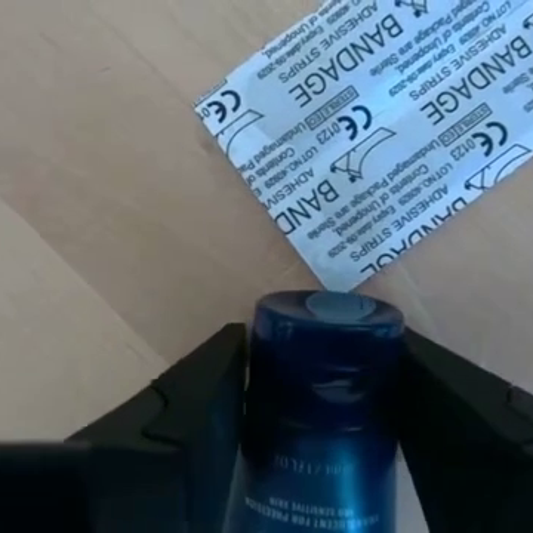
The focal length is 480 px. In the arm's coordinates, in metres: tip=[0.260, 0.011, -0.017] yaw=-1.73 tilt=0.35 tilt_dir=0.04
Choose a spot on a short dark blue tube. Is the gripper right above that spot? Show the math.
Short dark blue tube: at (320, 430)
Where the gripper would land: (320, 346)
Offset right in the image ≈ 0.000 m
Offset up in the image ≈ -0.010 m
Image right, in the arm's axes = (cos(yaw), sin(yaw)) = (cos(-1.73), sin(-1.73)) = (-0.159, -0.987)
Image up, in the arm's axes = (-sin(yaw), cos(yaw)) = (0.987, -0.159)
Move = offset right · image right + offset up · image up = 0.000 · (-0.159, -0.987) + (-0.010) · (0.987, -0.159) = (-0.010, 0.002) m
Goal = tip + move = (0.260, 0.011) + (-0.010, 0.002) = (0.250, 0.013) m
Length of the move = √((-0.010)² + 0.002²) = 0.010 m
Lined up (within 0.02 m)? 0.010 < 0.02, so yes
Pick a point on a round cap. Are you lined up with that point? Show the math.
Round cap: at (265, 388)
Where the gripper would land: (320, 346)
Offset right in the image ≈ -0.011 m
Offset up in the image ≈ -0.004 m
Image right, in the arm's axes = (cos(yaw), sin(yaw)) = (cos(-1.73), sin(-1.73)) = (-0.159, -0.987)
Image up, in the arm's axes = (-sin(yaw), cos(yaw)) = (0.987, -0.159)
Move = offset right · image right + offset up · image up = -0.011 · (-0.159, -0.987) + (-0.004) · (0.987, -0.159) = (-0.002, 0.011) m
Goal = tip + move = (0.260, 0.011) + (-0.002, 0.011) = (0.258, 0.022) m
Length of the move = √((-0.002)² + 0.011²) = 0.011 m
Lined up (within 0.02 m)? 0.011 < 0.02, so yes
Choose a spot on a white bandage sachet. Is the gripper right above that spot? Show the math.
White bandage sachet: at (425, 120)
Where the gripper would land: (320, 346)
Offset right in the image ≈ 0.023 m
Offset up in the image ≈ 0.051 m
Image right, in the arm's axes = (cos(yaw), sin(yaw)) = (cos(-1.73), sin(-1.73)) = (-0.159, -0.987)
Image up, in the arm's axes = (-sin(yaw), cos(yaw)) = (0.987, -0.159)
Move = offset right · image right + offset up · image up = 0.023 · (-0.159, -0.987) + 0.051 · (0.987, -0.159) = (0.047, -0.031) m
Goal = tip + move = (0.260, 0.011) + (0.047, -0.031) = (0.307, -0.020) m
Length of the move = √(0.047² + (-0.031)²) = 0.056 m
Lined up (within 0.02 m)? 0.056 ≥ 0.02, so no
